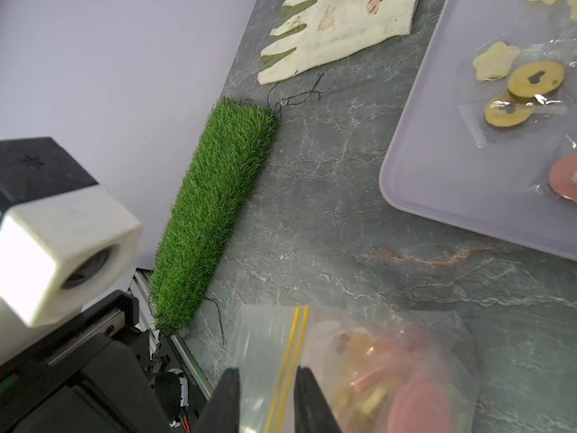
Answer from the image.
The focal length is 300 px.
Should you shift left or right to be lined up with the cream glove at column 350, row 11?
Right.
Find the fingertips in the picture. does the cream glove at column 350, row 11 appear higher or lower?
Higher.
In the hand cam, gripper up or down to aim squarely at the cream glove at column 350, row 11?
Up.
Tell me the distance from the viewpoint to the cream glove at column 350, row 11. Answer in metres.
0.383 m.
